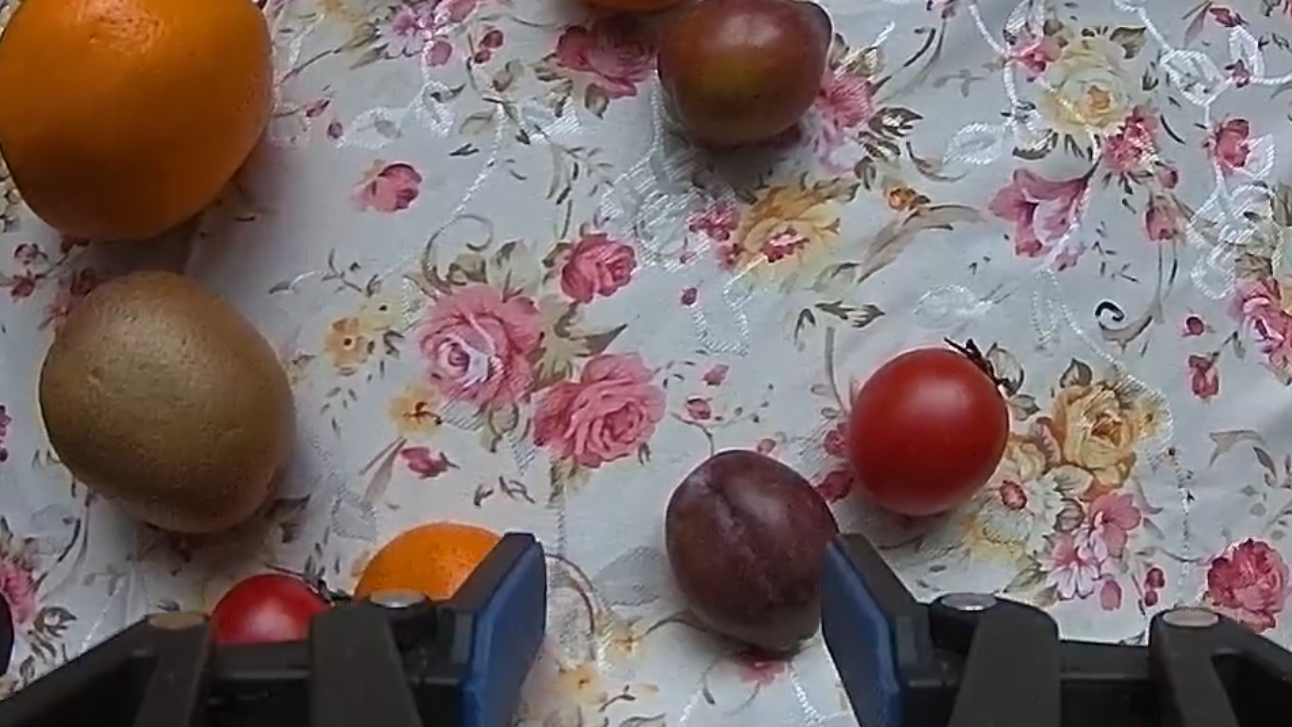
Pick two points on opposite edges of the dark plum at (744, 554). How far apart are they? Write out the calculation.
Actual size ~ 3.7 cm
Edges: (727, 638), (765, 455)
Size in pixels = sqrt((765 - 727)**2 + (638 - 455)**2) = 187 px
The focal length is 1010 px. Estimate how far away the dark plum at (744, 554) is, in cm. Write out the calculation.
Depth = focal length * actual size / size in pixels = 1010 * 3.7 / 187 = 20.0 cm
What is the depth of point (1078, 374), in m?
0.227
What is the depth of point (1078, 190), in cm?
23.7
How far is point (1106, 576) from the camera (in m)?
0.216
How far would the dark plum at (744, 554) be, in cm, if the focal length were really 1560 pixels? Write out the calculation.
Depth = focal length * actual size / size in pixels = 1560 * 3.7 / 187 = 30.9 cm
